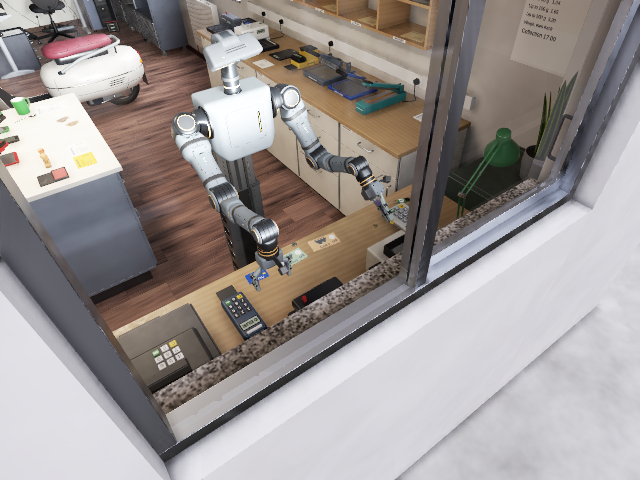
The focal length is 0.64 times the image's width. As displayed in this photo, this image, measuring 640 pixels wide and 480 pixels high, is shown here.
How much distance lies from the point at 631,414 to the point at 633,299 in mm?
824

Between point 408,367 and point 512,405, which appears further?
point 512,405

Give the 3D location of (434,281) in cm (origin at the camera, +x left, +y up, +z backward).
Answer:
(-30.3, -11.0, -110.6)

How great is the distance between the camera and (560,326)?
2.24m

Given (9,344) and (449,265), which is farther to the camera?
(449,265)

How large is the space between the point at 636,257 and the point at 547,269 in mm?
2008

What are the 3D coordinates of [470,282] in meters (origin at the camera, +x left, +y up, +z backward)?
(-0.411, -0.116, -1.141)

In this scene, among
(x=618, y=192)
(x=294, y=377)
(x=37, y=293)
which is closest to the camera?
(x=37, y=293)

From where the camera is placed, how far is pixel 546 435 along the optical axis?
2040 millimetres

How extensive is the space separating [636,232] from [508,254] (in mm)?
1260

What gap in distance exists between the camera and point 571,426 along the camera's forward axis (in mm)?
2068

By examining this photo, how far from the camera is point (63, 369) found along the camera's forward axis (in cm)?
46.6

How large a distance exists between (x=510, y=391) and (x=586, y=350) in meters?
0.56

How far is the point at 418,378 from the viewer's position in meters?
1.26

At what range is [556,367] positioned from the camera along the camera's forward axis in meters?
2.30

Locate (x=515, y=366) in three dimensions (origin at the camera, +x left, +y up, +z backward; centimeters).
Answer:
(-98.9, -64.0, -211.7)

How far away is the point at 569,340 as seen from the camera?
2420 mm

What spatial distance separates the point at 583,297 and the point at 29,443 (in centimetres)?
237.6

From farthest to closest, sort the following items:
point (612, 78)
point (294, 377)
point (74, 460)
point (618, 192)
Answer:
point (618, 192), point (612, 78), point (294, 377), point (74, 460)

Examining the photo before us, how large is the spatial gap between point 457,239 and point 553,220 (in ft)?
1.31

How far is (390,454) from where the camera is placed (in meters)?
1.60

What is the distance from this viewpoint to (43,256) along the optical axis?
1.490 feet

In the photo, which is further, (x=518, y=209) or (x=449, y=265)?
(x=518, y=209)
